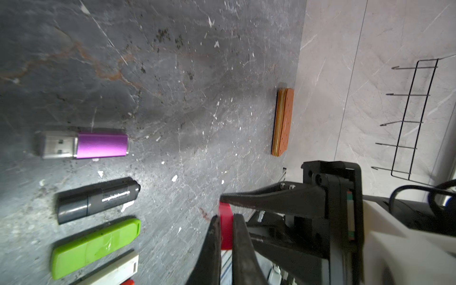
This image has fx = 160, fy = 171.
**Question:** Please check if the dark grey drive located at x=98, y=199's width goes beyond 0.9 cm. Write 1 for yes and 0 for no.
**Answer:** 1

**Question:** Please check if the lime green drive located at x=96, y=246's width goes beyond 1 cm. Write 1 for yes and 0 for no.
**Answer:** 1

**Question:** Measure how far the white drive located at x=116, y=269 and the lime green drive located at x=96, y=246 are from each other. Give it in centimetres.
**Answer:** around 3.4 cm

